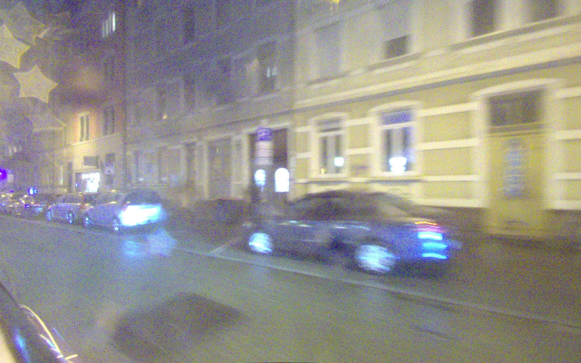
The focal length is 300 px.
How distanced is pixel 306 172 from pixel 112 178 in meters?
14.5

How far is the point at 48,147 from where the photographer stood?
2918 cm

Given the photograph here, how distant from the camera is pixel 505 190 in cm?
791

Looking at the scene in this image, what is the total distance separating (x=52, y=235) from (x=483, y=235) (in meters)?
14.3

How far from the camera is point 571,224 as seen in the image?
6855mm

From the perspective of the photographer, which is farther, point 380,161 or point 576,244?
point 380,161

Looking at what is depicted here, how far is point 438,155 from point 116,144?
64.5 feet

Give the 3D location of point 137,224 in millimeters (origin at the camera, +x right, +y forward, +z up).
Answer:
(-5302, 10806, -1529)

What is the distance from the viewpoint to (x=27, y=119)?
33.5 m

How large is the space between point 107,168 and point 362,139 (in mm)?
16708

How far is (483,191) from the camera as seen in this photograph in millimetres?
7961

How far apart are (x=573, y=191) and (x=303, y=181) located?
741 centimetres

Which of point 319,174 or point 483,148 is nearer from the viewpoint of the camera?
point 483,148

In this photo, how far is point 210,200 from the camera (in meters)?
14.9

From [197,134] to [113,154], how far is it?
29.6 feet

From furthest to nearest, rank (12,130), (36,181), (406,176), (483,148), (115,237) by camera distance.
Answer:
(12,130) → (36,181) → (115,237) → (406,176) → (483,148)

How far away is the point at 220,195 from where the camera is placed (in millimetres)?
14464

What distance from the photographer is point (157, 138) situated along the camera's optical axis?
56.2ft

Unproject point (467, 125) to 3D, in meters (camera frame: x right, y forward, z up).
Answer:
(4.95, 8.24, 1.45)

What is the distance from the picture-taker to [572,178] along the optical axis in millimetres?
6964

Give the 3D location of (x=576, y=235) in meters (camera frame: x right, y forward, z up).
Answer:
(6.55, 6.81, -1.20)

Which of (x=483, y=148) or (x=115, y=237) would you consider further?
(x=115, y=237)

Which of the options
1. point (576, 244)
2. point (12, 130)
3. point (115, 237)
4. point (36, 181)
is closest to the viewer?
point (576, 244)
